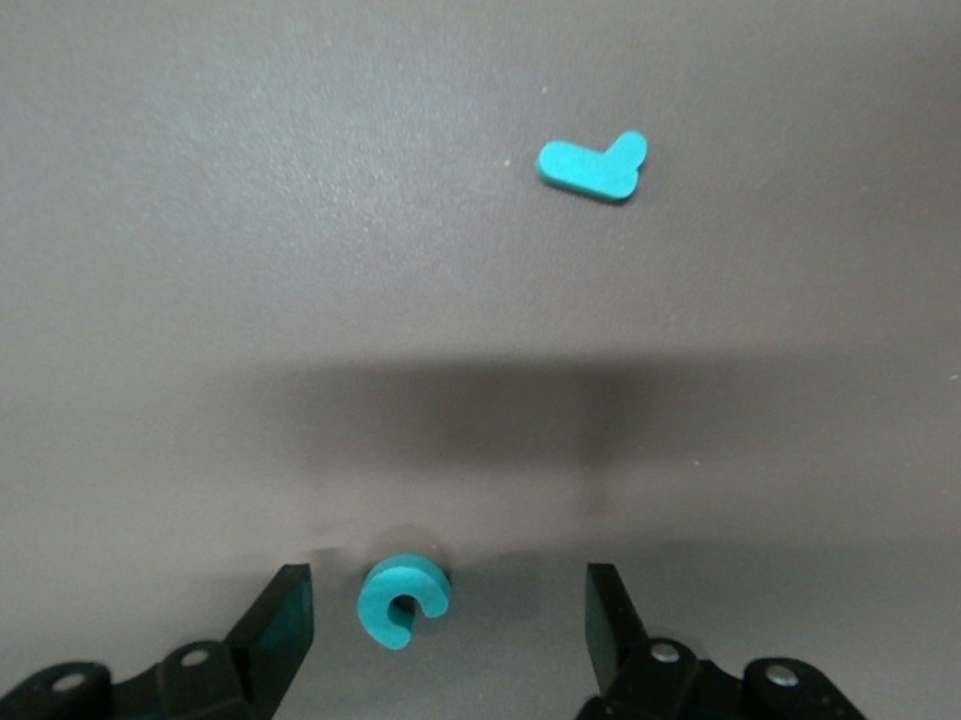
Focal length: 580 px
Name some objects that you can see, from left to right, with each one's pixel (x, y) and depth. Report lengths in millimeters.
1. turquoise C-shaped piece: [418, 578], 160 mm
2. turquoise C-shaped piece: [611, 174], 145 mm

